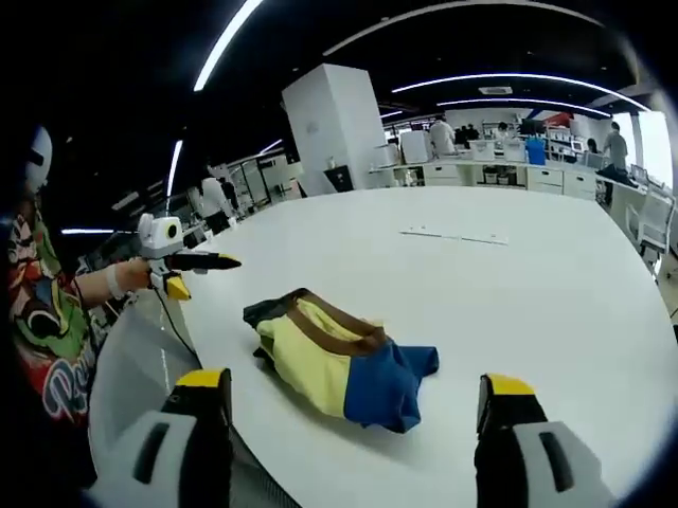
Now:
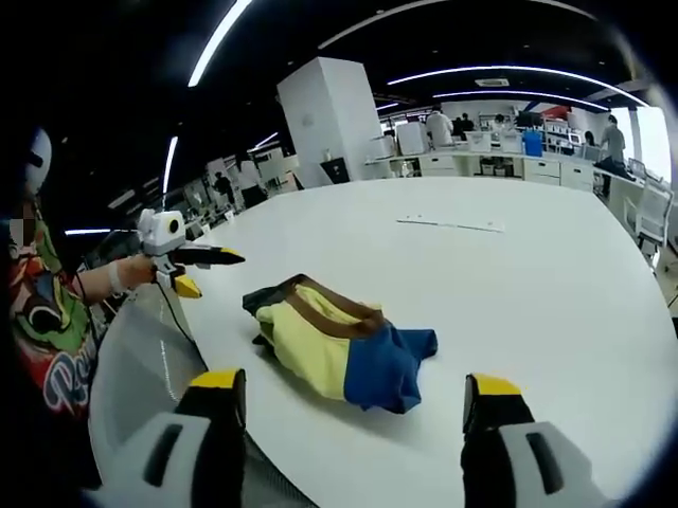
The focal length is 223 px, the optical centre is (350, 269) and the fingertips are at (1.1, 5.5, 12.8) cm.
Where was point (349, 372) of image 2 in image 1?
[349, 389]
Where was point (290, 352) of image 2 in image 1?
[290, 368]
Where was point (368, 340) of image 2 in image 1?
[369, 357]
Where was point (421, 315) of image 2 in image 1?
[422, 330]
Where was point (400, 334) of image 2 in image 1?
[401, 351]
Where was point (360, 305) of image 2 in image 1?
[362, 321]
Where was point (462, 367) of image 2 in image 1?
[463, 385]
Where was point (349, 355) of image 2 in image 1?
[349, 372]
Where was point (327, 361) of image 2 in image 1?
[328, 378]
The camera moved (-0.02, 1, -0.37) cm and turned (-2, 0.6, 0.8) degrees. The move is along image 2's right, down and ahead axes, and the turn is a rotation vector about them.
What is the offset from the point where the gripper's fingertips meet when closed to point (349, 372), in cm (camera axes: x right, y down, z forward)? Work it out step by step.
Match in image 1: (349, 389)
Lens distortion: small
Corrected for the turn = (349, 389) rotated by (2, -0.6, -0.8) degrees = (348, 379)
Disparity in y = 379 − 372 = 7 px, too small to triangulate
Estimated depth ≈ 19.6 cm
Right of the camera ≈ -0.2 cm
Down from the camera ≈ 9.8 cm
Offset = (right, down, depth) − fingertips = (-0.2, 9.8, 19.6) − (1.1, 5.5, 12.8) = (-1.3, 4.3, 6.8) cm
Would closing now pinch that exact spot? no
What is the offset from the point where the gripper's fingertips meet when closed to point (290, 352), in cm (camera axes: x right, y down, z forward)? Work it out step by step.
Match in image 1: (290, 368)
Lens distortion: small
Corrected for the turn = (290, 368) rotated by (2, -0.6, -0.8) degrees = (290, 360)
Disparity in y = 360 − 352 = 8 px, too small to triangulate
Estimated depth ≈ 21.5 cm
Right of the camera ≈ -6.2 cm
Down from the camera ≈ 8.7 cm
Offset = (right, down, depth) − fingertips = (-6.2, 8.7, 21.5) − (1.1, 5.5, 12.8) = (-7.3, 3.2, 8.7) cm
Would closing now pinch that exact spot? no
